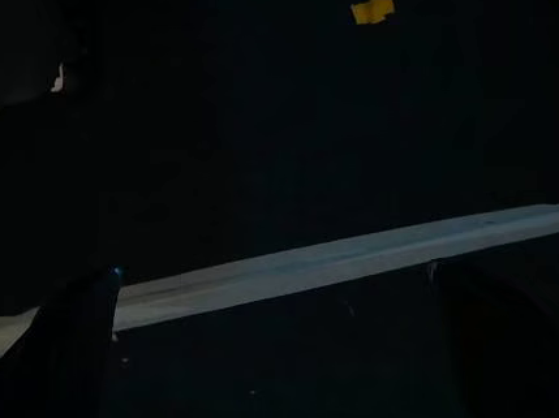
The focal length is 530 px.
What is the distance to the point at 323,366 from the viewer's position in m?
0.573

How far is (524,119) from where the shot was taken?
0.559 metres

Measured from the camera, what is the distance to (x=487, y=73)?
54.2 cm

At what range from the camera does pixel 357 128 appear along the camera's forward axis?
0.526 m

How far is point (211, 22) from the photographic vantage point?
49.6cm

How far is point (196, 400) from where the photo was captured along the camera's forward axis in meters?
0.558

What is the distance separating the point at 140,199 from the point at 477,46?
0.367 metres

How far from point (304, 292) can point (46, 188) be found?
283 mm

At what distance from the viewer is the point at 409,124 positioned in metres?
0.535

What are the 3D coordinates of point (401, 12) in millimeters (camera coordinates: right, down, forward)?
(116, -188, 514)

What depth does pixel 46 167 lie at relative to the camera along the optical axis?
1.666ft

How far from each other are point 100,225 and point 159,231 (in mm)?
60

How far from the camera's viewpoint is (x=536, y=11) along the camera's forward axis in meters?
0.542

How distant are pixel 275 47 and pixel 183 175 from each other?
0.500ft

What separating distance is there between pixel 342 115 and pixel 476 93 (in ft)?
0.455

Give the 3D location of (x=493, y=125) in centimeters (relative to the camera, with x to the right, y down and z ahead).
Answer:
(21.5, -8.4, 55.3)

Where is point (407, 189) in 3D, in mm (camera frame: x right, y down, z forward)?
(128, -20, 547)

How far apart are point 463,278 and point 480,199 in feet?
1.636
